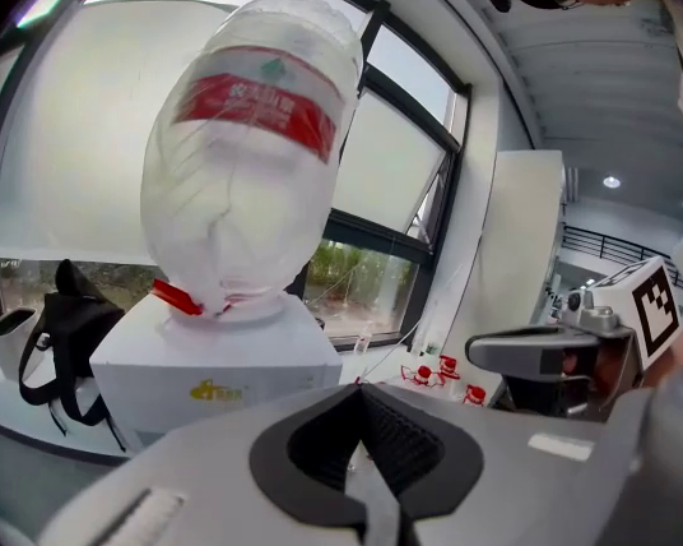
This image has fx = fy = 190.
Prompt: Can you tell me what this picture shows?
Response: A gripper's wide-angle view shows a big clear water bottle with a red label upside down on a white base, beside windows with pale blinds, with a black strapped bag on the left and a device bearing a black-and-white square marker on the right.

Prompt: I want to know how far the surface at column 413, row 191 is from the camera. Answer in inches. Digits only.
Response: 47.0

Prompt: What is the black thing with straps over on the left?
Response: It looks like a black bag with dangling straps.

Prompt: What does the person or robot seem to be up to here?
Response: Possibly handling something near a water dispenser

